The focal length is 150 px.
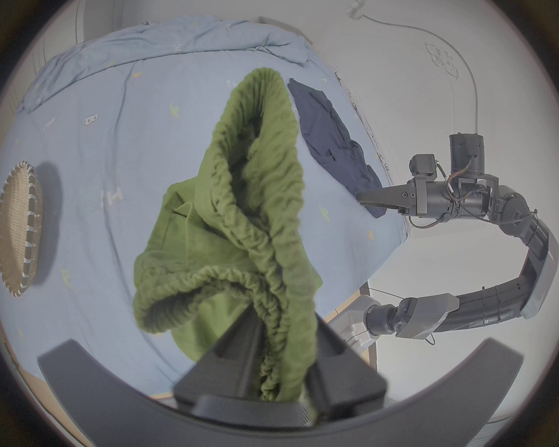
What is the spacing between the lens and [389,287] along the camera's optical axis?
2.601 ft

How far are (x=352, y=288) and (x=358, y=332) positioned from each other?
0.13m

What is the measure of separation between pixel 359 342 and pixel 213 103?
29.43 inches

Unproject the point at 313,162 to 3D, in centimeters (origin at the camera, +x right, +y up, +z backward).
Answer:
(9.6, 17.5, -40.9)

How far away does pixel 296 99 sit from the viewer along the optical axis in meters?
0.43

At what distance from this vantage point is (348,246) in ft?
1.36

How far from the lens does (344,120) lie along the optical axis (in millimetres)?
562

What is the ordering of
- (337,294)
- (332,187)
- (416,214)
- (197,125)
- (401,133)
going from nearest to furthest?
(416,214) → (197,125) → (337,294) → (332,187) → (401,133)

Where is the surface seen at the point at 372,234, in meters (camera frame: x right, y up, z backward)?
(0.329, -0.038, -0.482)

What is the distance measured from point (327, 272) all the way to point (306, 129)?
42.5cm

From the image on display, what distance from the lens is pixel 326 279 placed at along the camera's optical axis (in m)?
0.36

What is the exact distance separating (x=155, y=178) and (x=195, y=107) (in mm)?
206

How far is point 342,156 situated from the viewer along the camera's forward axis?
0.44 meters

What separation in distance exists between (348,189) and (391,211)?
0.31 meters

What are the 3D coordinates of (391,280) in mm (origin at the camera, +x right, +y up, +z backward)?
(708, -362, -782)

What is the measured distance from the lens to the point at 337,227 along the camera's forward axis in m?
0.40

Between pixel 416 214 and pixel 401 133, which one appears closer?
pixel 416 214

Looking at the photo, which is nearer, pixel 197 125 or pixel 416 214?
pixel 416 214

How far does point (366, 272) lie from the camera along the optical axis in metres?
0.44

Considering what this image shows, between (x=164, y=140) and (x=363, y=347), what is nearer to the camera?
(x=164, y=140)

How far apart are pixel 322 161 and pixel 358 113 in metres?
0.58

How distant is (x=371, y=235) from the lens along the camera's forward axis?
479 millimetres

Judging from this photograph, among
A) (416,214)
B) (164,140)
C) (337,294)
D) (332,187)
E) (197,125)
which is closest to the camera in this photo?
(416,214)
